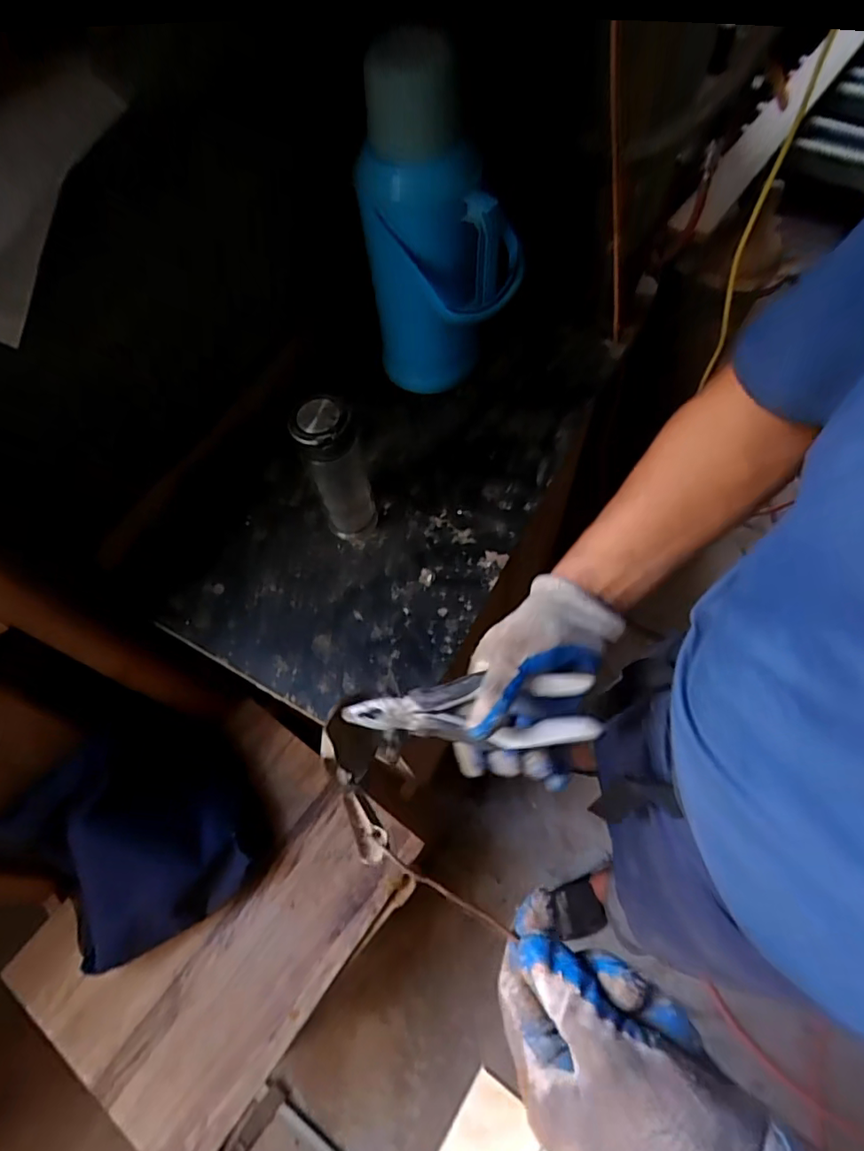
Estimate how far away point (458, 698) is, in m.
0.42
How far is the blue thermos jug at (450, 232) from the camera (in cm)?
64.6
